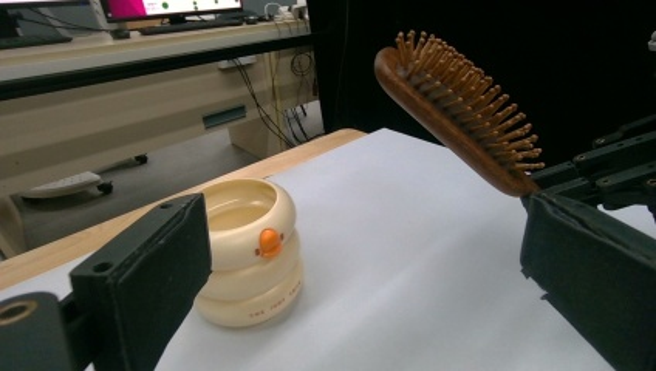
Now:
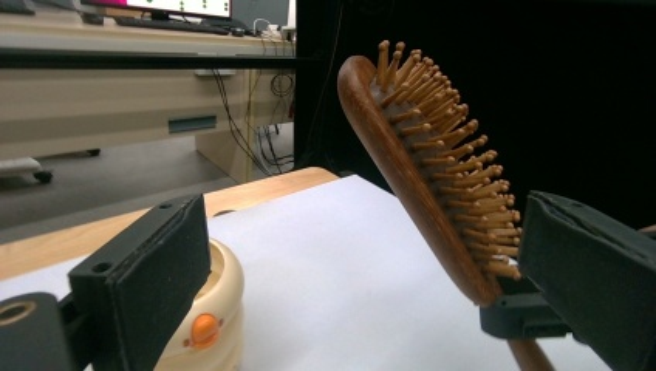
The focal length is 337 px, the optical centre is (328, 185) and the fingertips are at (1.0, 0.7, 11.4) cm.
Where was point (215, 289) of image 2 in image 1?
[272, 213]
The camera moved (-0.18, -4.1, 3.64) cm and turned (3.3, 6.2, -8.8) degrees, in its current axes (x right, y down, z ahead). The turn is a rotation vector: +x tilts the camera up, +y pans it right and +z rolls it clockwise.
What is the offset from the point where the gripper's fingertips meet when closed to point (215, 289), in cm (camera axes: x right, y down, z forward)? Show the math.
In image 1: (272, 213)
Lens distortion: small
Corrected for the turn = (272, 213) rotated by (-3.3, -6.2, 8.8) degrees = (228, 221)
Parallax in y = 221 - 289 = -68 px
Pixels from centre = 221 - 185 = 36 px
Depth = (focal length × move down - pixels from centre × move ahead) / parallax = (337 × (-4.1) - 36 × 3.64) / (-68) = (-1381.7 - 131.04) / (-68) = -1512.74 / (-68) = 22.2 cm
Right of the camera = (x - centre x) × depth / focal length = (215 - 328) × 22.2 / 337 = -7.4 cm
Down from the camera = (y - centre y) × depth / focal length = (289 - 185) × 22.2 / 337 = 6.9 cm
Offset = (right, down, depth) - fingertips = (-7.4, 6.9, 22.2) - (1.0, 0.7, 11.4) = (-8.4, 6.2, 10.8) cm
Would the fingertips close on that exact spot? no
